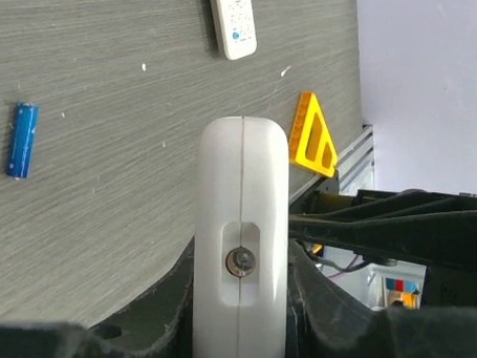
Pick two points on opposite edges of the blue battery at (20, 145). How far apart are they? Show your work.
Actual size ≈ 4.2 cm
Opposite edges: (15, 178), (28, 103)
Size in the image = √((28 − 15)² + (178 − 103)²) = 76 px
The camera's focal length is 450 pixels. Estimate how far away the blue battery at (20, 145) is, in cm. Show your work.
Distance from the camera = focal length × actual size / size in the image = 450 × 4.2 / 76 = 24.9 cm
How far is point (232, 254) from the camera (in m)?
0.082
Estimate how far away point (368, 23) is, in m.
0.774
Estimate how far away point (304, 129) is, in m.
0.561
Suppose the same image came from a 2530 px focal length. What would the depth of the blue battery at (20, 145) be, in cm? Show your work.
Distance from the camera = focal length × actual size / size in the image = 2530 × 4.2 / 76 = 139.8 cm
